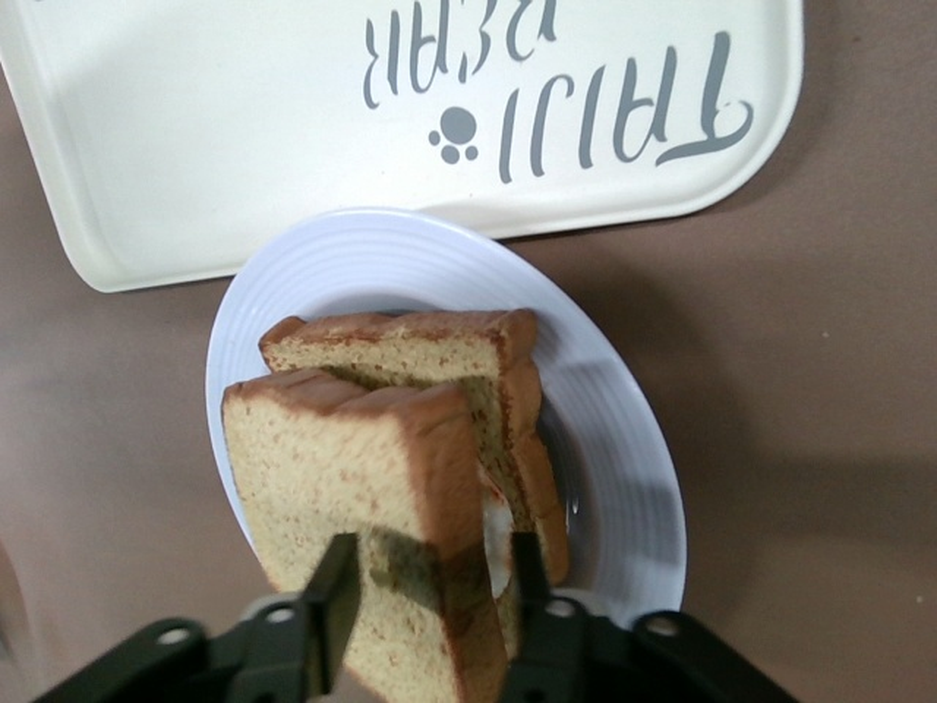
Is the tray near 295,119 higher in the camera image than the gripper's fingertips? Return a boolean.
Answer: True.
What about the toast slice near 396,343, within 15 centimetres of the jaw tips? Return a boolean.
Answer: True
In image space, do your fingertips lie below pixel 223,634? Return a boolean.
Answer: False.
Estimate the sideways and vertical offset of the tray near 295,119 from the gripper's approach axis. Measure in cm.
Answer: Left 6.2 centimetres / up 14.8 centimetres.
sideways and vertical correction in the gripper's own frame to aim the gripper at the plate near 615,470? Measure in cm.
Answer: Right 5.5 centimetres / up 2.2 centimetres.
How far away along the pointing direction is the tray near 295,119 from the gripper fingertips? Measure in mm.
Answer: 89 millimetres.
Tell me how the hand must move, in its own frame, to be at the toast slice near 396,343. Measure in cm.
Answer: Left 1.4 centimetres / up 6.0 centimetres / forward 3.0 centimetres.
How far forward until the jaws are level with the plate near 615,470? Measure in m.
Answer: 0.014 metres.
